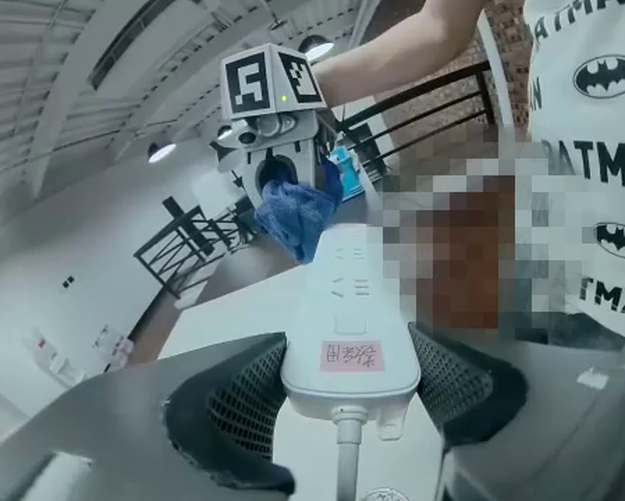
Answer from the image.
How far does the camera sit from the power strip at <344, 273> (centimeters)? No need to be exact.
roughly 14 centimeters

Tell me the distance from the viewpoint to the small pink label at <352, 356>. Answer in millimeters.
roughly 96 millimeters

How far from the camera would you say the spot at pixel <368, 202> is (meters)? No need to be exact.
roughly 0.65 meters

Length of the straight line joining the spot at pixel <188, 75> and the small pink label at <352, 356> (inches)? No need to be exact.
roughly 156 inches

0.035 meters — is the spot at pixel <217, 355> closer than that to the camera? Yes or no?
no

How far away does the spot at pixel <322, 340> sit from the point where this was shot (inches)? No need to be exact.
roughly 4 inches

